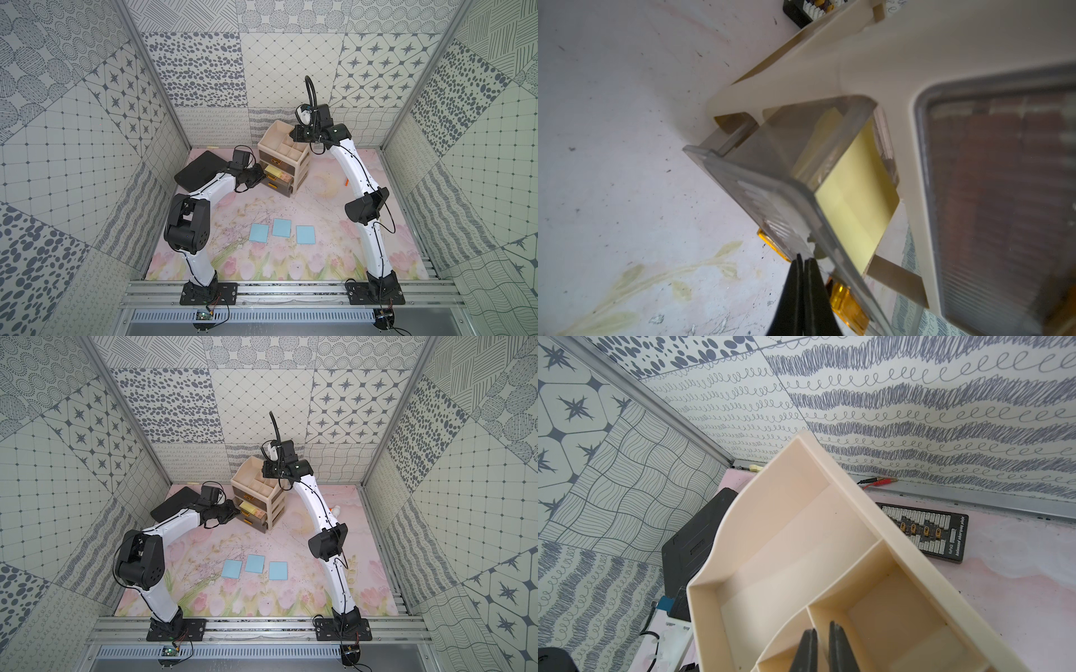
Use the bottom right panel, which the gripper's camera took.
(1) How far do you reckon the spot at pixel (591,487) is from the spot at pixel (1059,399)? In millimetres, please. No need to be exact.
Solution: That's roughly 746 mm.
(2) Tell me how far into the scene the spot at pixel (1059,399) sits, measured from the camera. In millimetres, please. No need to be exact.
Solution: 191 mm from the camera.
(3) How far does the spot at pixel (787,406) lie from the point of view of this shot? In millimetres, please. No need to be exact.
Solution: 372 mm, roughly.
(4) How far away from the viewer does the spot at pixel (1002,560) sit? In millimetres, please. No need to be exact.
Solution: 290 mm, roughly.
